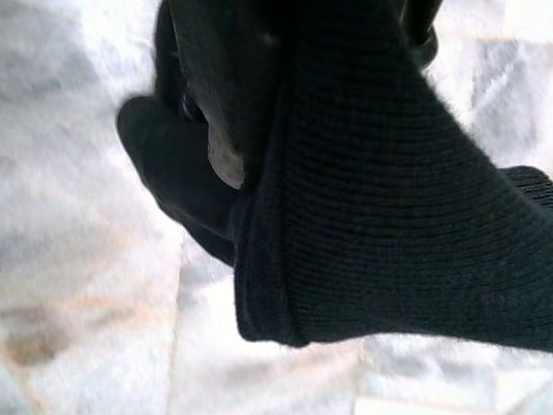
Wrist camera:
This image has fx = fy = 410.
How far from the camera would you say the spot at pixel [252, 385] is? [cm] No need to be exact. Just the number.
69

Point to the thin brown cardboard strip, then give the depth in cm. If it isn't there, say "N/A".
N/A

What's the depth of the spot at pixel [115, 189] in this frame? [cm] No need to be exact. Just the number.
61

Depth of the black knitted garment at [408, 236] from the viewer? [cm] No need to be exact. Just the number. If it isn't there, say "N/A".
6

